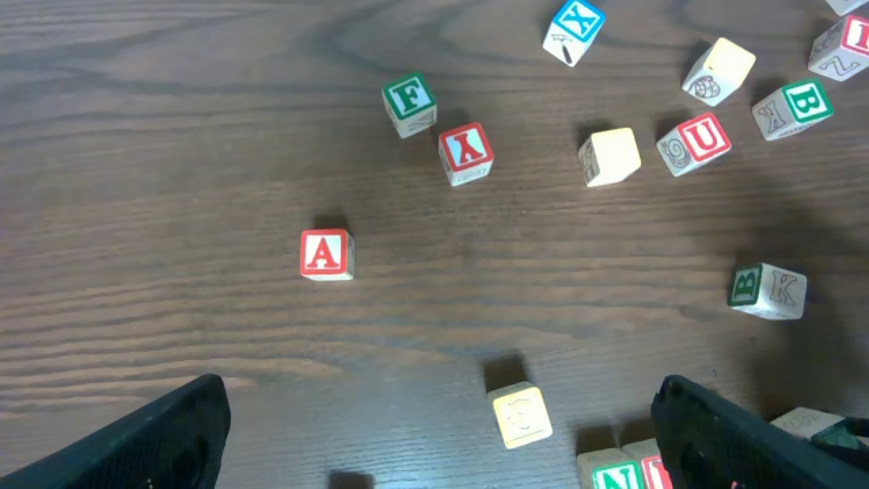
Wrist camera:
If a hook dragged the green-faced cube located at [767, 292] horizontally until it reached the nearer side edge of the picture, would it move right or left?
[A] left [B] right
-> B
Would a block dropped immediately to the image-left of the green-faced cube located at [767, 292] crowd the space between the green-faced cube located at [767, 292] and the yellow-faced cube located at [518, 400]?
[A] no [B] yes
-> B
To get the yellow-faced cube located at [518, 400] sliding away from the red-lettered cube located at [327, 253], which side of it do I hit, left or right, camera view?
[A] left [B] right
-> A
With pixel rows counted downward from the top edge, which has the larger row number, the red-lettered cube located at [327, 253] or the yellow-faced cube located at [518, 400]?
[A] the yellow-faced cube [B] the red-lettered cube
-> A
Scanning the gripper left-to-right across the camera view, does it line up with the red-lettered cube located at [327, 253] after or before crossing where it is now?
[A] after [B] before
-> B
